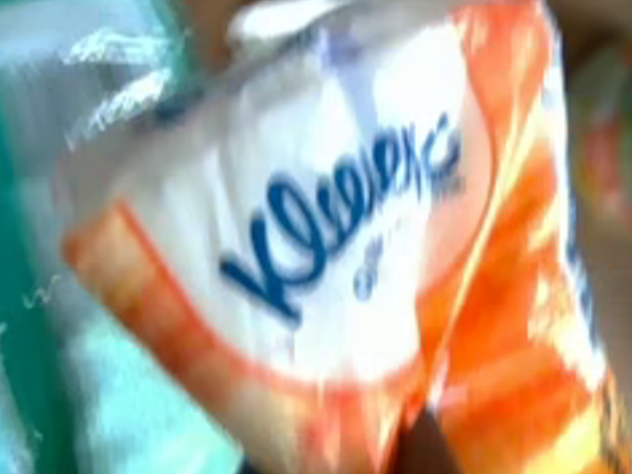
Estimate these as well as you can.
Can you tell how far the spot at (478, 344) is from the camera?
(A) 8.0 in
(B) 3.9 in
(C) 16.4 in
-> (B)
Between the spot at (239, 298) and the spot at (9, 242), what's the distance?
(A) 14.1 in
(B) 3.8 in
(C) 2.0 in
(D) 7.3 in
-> (D)
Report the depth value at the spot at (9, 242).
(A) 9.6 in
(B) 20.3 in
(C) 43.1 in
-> (A)
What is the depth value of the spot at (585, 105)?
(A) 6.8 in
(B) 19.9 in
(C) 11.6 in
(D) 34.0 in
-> (C)
